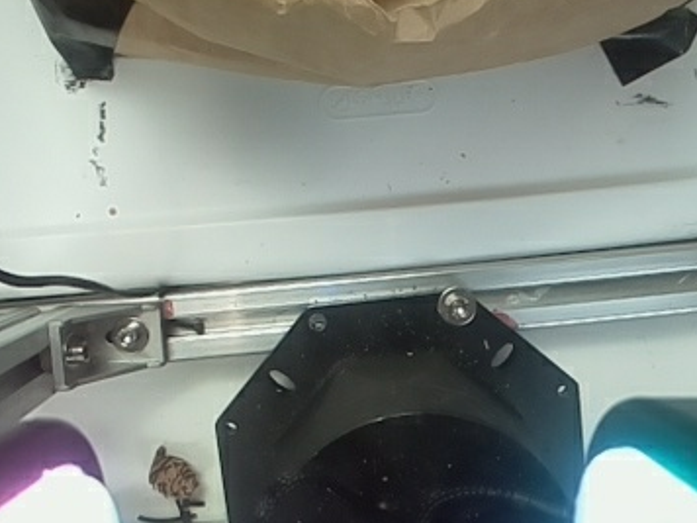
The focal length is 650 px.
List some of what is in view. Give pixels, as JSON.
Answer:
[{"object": "metal rail", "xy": [551, 290]}]

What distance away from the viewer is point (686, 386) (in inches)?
10.87

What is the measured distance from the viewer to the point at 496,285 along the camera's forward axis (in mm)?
268

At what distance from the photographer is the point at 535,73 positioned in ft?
0.862

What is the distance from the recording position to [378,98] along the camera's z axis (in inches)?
10.32
